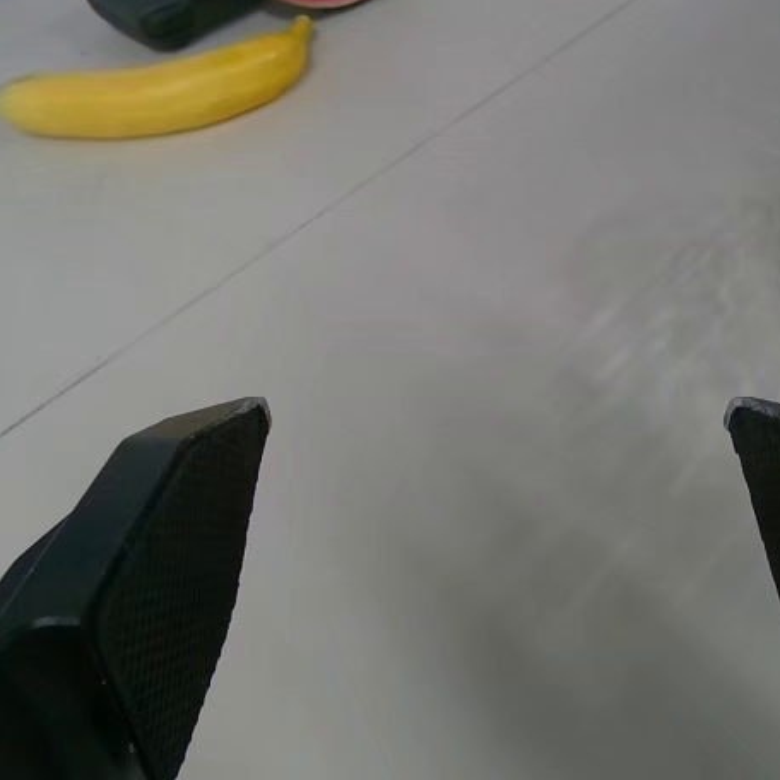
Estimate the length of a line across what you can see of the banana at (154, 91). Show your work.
Real size: about 17.2 cm
Endpoints: (10, 124), (307, 58)
Size in the image = sqrt((307 - 10)^2 + (124 - 58)^2) = 304 px
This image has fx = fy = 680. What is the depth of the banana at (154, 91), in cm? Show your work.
Distance from the camera = focal length * real size / size in the image = 680 * 17.2 / 304 = 38.5 cm
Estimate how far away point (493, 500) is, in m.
0.215
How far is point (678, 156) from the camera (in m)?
0.306
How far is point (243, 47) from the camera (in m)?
0.373
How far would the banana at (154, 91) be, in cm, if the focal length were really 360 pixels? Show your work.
Distance from the camera = focal length * real size / size in the image = 360 * 17.2 / 304 = 20.4 cm
